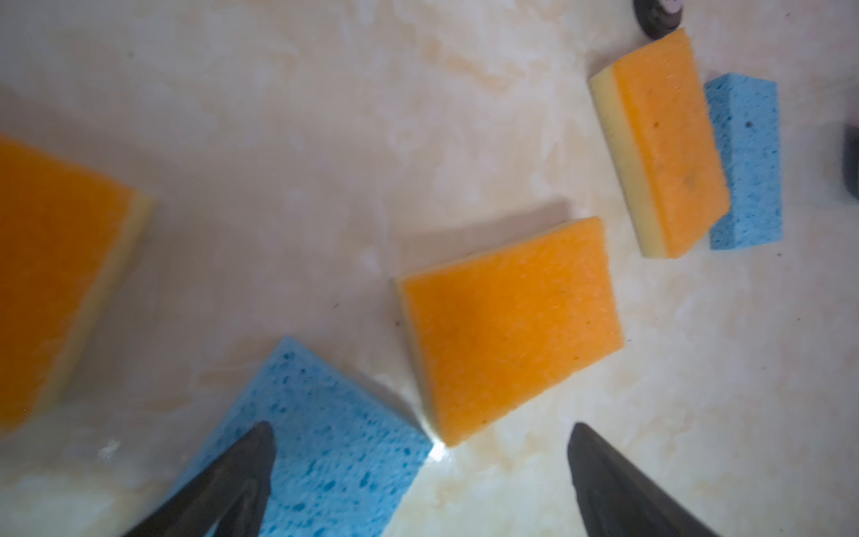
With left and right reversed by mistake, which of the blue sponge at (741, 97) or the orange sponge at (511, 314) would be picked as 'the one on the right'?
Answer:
the orange sponge
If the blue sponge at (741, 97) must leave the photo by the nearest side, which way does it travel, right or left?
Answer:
right
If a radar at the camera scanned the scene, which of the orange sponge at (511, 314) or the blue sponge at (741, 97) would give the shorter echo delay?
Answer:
the orange sponge
